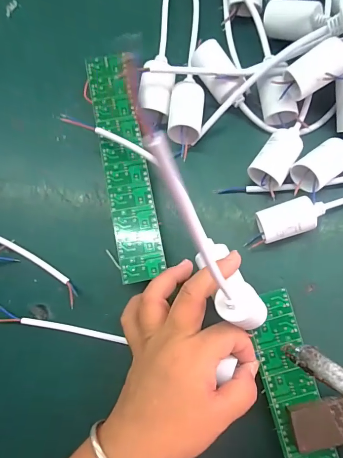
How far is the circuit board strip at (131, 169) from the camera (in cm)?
29.3
